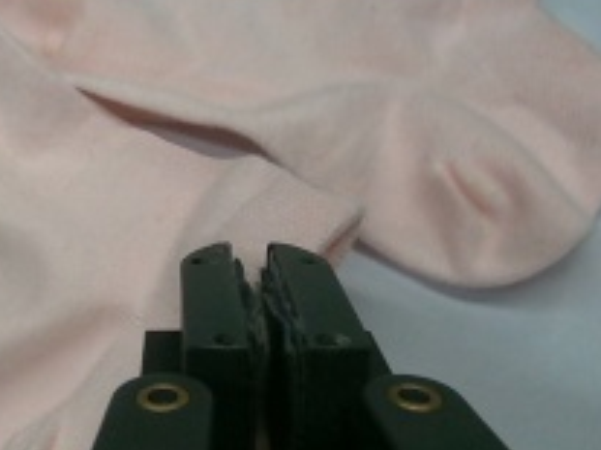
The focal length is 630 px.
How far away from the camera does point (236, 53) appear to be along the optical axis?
17.7cm

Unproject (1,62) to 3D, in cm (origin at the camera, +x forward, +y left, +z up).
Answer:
(16.0, 7.9, 4.4)

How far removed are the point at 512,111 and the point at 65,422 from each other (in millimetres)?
119

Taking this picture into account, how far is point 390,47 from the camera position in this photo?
171 mm

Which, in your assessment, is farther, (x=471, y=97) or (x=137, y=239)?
(x=471, y=97)

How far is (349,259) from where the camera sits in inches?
5.38

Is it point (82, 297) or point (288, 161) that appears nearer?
point (82, 297)

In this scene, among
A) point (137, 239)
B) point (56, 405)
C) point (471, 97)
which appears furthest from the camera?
point (471, 97)

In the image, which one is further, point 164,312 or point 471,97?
point 471,97

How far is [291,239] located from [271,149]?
2.8 centimetres

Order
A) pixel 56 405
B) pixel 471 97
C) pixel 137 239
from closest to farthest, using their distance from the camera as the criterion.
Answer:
pixel 56 405
pixel 137 239
pixel 471 97

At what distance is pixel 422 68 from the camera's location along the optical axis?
16.7 cm

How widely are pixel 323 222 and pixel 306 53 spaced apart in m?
0.068

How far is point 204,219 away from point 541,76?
87 mm

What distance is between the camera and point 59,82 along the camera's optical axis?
6.24 inches

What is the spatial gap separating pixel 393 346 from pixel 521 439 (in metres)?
0.028

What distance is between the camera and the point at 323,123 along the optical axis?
0.482 feet

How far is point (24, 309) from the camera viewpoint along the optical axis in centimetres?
12.4

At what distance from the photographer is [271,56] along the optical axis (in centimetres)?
17.5

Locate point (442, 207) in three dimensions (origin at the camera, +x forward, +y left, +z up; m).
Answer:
(0.132, -0.028, 0.003)

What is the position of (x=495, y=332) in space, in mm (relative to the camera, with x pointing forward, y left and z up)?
(131, -38, -22)

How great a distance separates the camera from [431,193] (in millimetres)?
134

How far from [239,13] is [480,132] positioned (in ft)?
0.273
